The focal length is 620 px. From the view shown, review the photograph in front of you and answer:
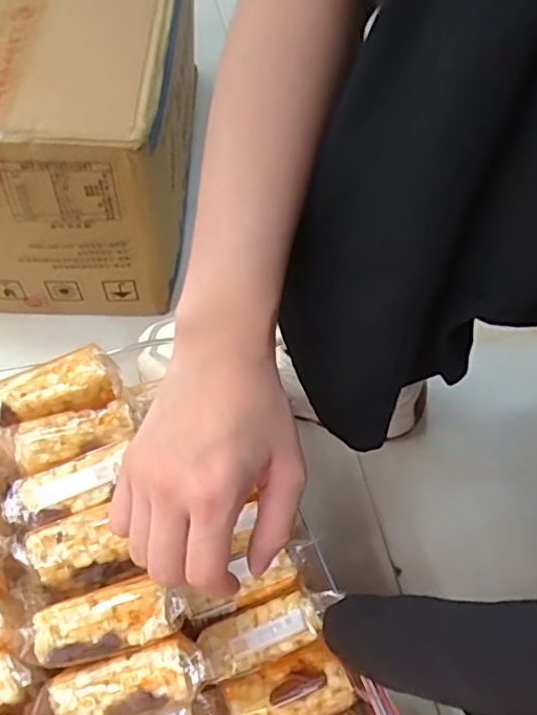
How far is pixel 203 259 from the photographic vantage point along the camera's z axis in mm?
307

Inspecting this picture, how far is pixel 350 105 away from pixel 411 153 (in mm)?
38

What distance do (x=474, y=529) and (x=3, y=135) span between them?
49.6 centimetres

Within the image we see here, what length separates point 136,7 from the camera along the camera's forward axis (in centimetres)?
78.7

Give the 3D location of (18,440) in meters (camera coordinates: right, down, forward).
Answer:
(-0.156, 0.052, 0.376)

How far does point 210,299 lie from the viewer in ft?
0.990

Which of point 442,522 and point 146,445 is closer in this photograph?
point 146,445

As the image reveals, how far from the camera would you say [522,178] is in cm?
25.2

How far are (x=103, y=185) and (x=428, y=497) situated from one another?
0.374 metres

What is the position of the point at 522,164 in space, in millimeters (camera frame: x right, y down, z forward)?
(94, -70, 249)

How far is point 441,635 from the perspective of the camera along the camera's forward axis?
26.9cm

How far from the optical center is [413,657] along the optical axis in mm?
272

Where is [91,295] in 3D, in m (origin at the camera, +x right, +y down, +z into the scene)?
(-0.169, -0.058, 0.595)

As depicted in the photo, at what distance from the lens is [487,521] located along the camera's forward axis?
0.547 m

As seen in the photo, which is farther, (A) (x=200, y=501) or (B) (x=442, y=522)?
(B) (x=442, y=522)

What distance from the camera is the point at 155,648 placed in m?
0.318

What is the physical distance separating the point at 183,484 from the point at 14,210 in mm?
338

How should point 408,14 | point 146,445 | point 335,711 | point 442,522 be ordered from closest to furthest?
point 408,14
point 146,445
point 335,711
point 442,522

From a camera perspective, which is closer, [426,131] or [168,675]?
[426,131]

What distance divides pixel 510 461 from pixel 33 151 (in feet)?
1.553

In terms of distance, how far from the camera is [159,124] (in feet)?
1.657

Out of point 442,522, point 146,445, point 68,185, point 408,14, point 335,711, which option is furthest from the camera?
point 442,522

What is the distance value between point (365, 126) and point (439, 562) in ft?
1.253
